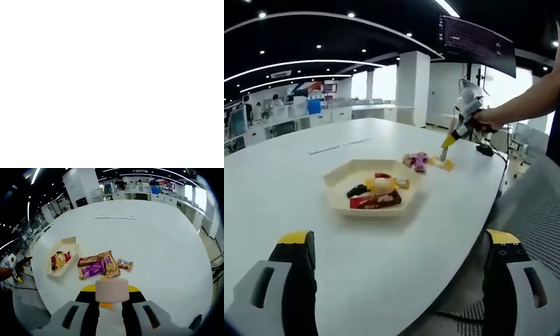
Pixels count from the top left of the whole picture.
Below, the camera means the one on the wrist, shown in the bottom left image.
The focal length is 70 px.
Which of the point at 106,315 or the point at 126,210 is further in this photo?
the point at 126,210

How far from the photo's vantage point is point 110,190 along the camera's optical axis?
1.754 m

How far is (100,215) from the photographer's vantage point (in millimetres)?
492

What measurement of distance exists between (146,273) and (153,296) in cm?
6.6

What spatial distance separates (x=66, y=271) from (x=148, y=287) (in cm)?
26.5

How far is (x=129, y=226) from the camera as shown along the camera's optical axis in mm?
321

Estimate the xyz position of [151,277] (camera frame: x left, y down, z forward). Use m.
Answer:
(-0.104, 0.062, 0.162)

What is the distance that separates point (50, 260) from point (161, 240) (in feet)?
1.661

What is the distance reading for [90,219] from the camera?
0.488 meters

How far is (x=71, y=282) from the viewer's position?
0.198 meters

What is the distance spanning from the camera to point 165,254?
190 mm

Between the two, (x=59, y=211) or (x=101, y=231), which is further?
(x=59, y=211)

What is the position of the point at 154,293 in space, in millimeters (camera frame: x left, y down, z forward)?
(-104, 96, 133)

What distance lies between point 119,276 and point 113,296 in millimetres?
135

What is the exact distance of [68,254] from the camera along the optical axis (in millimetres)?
261

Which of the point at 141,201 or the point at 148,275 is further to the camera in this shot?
the point at 141,201

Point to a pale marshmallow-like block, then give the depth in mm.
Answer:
(110,290), 56 mm

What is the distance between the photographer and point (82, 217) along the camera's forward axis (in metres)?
0.580

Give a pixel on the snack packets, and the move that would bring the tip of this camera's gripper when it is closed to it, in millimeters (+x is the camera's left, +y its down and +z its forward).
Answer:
[101, 265], offset (37, -21, 71)
